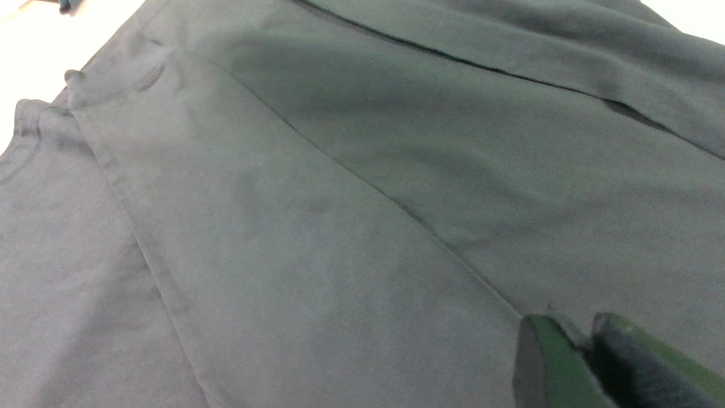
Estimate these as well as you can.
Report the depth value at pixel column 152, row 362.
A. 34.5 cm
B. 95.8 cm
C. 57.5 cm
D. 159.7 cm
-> A
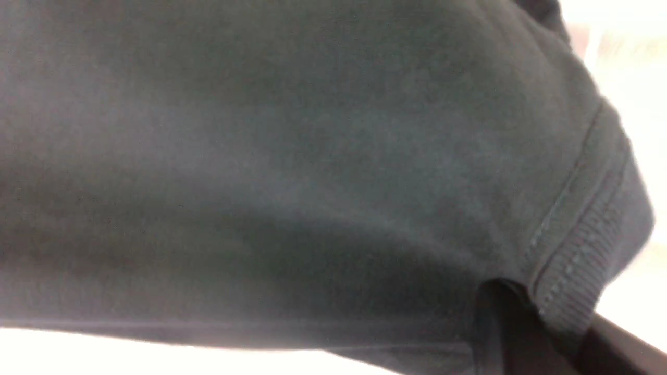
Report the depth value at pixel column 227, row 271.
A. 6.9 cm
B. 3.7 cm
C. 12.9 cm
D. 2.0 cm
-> C
